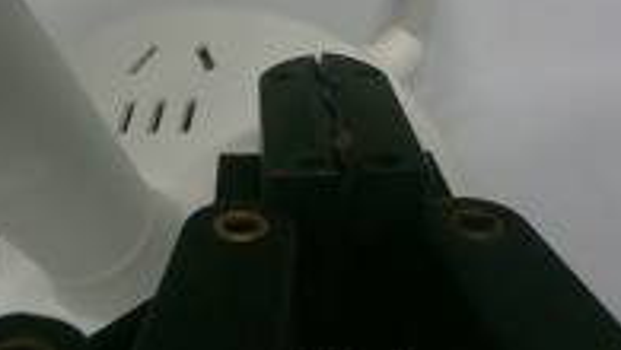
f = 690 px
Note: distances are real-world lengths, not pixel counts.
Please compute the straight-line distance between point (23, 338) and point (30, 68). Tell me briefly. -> Somewhere around 3.3 centimetres.
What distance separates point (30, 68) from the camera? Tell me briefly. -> Point (30, 68) sits about 7.7 centimetres away.
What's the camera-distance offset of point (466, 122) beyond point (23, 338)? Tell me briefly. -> Estimated 9.7 centimetres.
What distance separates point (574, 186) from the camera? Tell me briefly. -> That's 14.3 centimetres.
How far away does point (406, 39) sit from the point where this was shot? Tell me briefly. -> I'd estimate 13.8 centimetres.
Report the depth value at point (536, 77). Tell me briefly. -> The depth is 15.8 centimetres.
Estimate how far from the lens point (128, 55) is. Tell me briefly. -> Approximately 14.1 centimetres.
